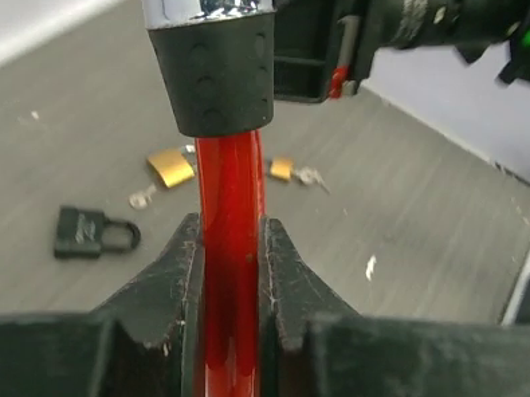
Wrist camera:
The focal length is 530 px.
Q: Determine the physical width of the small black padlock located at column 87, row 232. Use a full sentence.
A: From the image, the width of the small black padlock located at column 87, row 232 is estimated at 2.0 in.
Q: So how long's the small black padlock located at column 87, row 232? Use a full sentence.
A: The span of the small black padlock located at column 87, row 232 along its longest direction is 3.5 in.
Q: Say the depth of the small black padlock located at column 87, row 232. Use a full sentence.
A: The scene depth at the small black padlock located at column 87, row 232 is 21.8 in.
